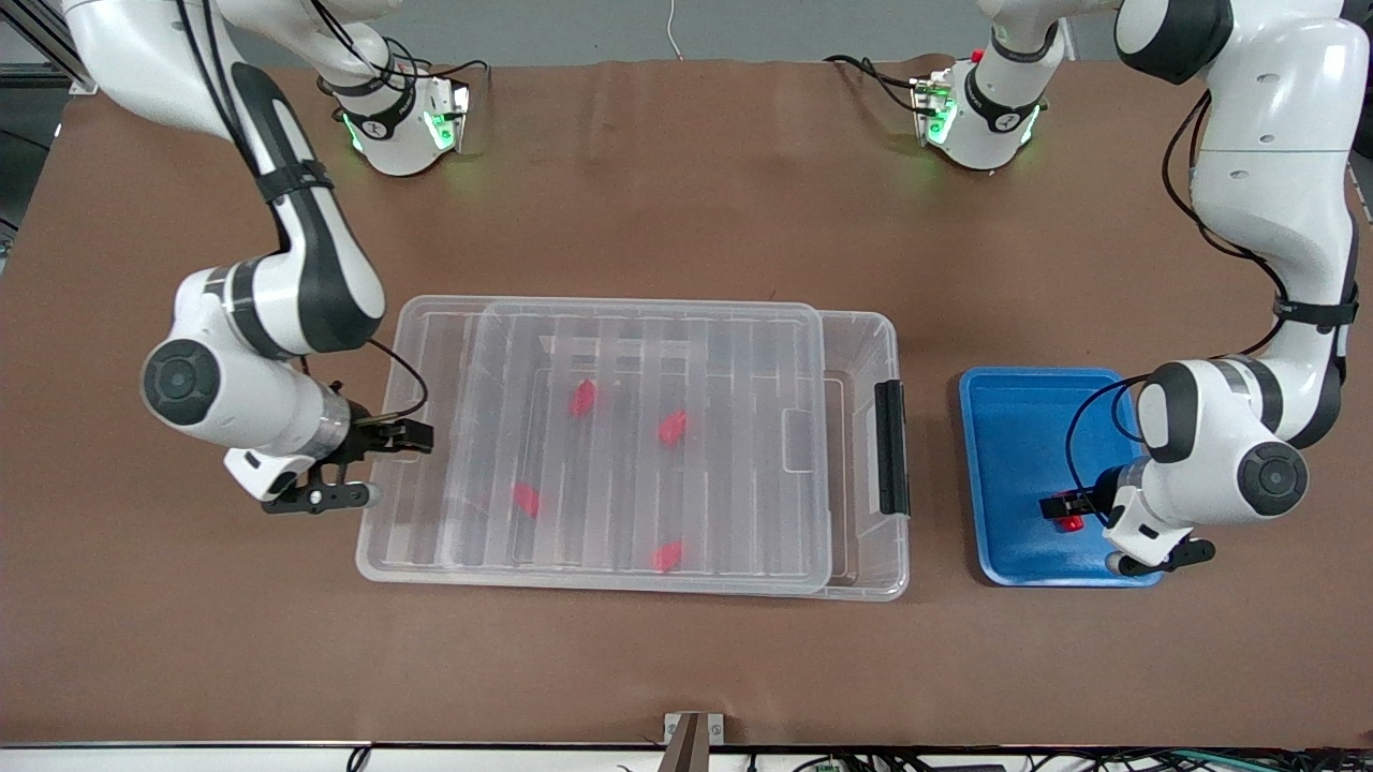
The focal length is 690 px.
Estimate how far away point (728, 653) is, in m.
1.003
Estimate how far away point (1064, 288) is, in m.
1.196
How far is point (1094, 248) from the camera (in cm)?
122.5
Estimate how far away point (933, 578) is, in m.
1.032
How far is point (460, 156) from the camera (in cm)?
132.4
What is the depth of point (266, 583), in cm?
104.6
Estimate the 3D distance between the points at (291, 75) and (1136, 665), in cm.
180.7
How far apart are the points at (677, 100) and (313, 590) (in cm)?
106.4
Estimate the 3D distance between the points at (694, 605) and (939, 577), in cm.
36.7
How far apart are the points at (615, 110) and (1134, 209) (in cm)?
97.7
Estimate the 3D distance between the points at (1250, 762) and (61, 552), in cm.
174.2
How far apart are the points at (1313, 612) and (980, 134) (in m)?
0.890
